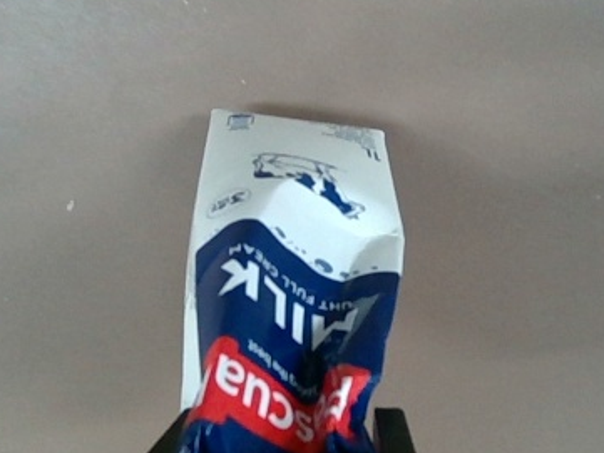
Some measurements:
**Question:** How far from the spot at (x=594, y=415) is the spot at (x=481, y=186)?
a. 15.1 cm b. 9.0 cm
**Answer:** a.

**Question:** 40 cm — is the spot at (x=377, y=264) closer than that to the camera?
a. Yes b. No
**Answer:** a.

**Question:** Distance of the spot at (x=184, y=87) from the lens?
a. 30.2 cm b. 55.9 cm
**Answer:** a.

